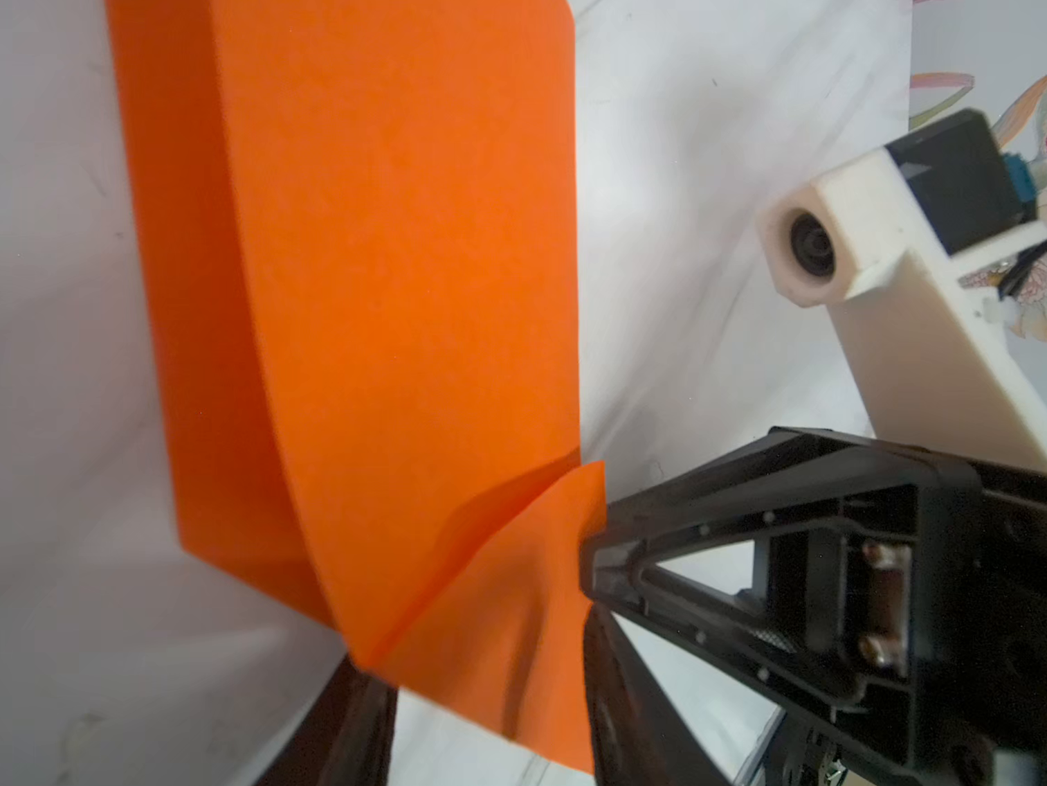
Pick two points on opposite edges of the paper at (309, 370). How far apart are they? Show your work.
Actual span ≈ 9.8 cm
Edges: (160, 381), (578, 353)
Span in the image = √((578 - 160)² + (381 - 353)²) = 419 px
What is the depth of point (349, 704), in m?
0.07
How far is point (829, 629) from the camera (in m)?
0.11
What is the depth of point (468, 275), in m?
0.10
